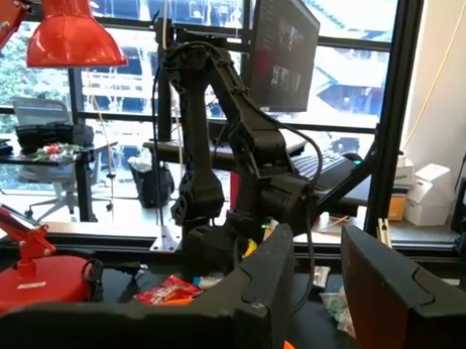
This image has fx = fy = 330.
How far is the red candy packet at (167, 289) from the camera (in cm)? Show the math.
Real span ~ 9.0 cm
Opposite edges: (134, 297), (191, 284)
Apparent span = sqrt((191 - 134)**2 + (297 - 284)**2) = 58 px
Depth = focal length * real span / apparent span = 330 * 9.0 / 58 = 51.2 cm
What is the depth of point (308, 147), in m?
1.40
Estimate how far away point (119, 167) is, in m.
3.35
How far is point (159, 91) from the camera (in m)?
1.11
